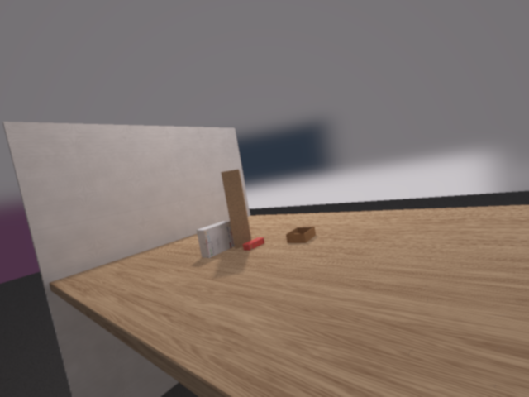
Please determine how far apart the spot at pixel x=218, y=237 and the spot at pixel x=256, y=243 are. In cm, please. 12.3
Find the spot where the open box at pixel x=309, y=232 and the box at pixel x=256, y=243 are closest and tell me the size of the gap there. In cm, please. 8.4
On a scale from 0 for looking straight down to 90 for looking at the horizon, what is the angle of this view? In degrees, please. 85
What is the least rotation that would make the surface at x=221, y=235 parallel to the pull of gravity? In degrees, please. 0
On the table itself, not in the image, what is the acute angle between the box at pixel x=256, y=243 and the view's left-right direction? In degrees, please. 52
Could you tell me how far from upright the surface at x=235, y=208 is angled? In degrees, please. 0
